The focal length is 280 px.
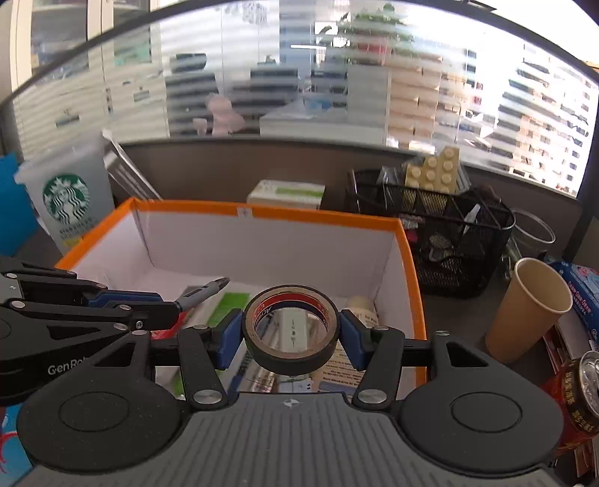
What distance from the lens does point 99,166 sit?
301 mm

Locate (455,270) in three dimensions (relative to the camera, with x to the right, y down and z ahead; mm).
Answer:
(189, 24, 277)

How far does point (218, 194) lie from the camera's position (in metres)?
0.414

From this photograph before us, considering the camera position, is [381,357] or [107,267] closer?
[381,357]

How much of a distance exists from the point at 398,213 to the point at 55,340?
0.890ft

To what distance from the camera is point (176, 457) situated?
0.035 m

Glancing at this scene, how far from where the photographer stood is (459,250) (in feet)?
0.860

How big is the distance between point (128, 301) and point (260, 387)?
0.106 meters

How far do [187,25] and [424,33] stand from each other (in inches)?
12.09

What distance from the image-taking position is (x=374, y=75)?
10.93 inches

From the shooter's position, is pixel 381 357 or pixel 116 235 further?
pixel 116 235

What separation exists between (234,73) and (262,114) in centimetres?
7.0

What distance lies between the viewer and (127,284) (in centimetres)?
29.1

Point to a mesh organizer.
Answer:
(449, 239)

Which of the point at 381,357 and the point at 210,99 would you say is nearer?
the point at 381,357

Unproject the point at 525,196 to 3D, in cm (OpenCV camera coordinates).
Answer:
(34.1, -7.6, 28.9)

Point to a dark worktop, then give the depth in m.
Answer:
[445,311], 0.276 m

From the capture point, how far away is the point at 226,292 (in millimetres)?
290

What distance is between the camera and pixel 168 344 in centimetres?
8.6

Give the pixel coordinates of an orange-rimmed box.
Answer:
(321, 219)
